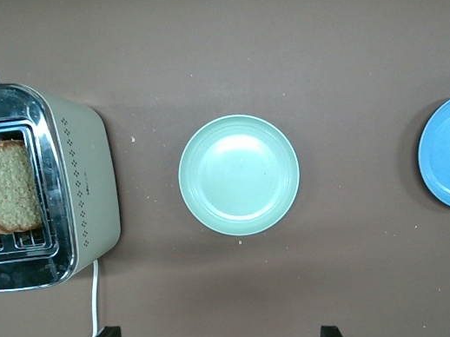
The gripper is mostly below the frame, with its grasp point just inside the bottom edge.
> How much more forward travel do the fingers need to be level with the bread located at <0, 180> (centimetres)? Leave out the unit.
21.6
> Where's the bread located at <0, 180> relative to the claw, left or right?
left
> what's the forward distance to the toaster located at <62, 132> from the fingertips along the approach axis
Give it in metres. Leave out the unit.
0.260
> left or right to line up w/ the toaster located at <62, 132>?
left
